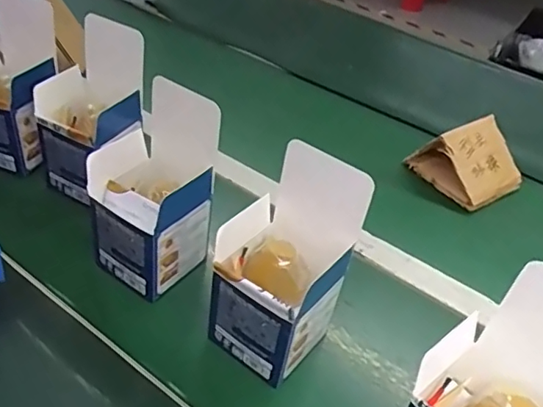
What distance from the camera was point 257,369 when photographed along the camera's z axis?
473mm

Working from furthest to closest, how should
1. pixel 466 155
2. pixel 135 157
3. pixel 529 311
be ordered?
pixel 466 155, pixel 135 157, pixel 529 311

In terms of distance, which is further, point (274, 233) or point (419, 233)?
point (419, 233)

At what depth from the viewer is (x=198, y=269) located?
57.7cm

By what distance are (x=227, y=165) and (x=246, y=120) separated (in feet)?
1.720

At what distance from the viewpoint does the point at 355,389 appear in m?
0.494

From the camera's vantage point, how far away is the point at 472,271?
743 mm

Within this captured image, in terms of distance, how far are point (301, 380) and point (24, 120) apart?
39.7 cm

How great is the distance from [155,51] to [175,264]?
478mm

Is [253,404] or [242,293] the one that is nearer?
[242,293]

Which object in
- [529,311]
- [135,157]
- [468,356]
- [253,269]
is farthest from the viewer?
[135,157]

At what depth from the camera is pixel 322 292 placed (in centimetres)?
44.0

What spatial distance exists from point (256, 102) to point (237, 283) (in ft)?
2.470

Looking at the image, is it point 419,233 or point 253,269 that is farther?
point 419,233

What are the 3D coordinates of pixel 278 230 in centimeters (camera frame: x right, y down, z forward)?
(0.6, 2.4, 49.3)

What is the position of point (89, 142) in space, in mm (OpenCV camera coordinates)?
(-193, -64, 572)

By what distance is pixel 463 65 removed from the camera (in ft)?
3.388

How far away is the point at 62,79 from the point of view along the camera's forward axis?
59.8cm

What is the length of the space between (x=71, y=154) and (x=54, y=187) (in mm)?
53

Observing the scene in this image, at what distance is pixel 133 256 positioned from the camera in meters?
0.495

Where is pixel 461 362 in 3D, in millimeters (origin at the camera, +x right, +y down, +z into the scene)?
(145, 121, 424)

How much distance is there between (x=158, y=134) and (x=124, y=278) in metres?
0.164

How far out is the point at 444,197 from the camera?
0.749 metres
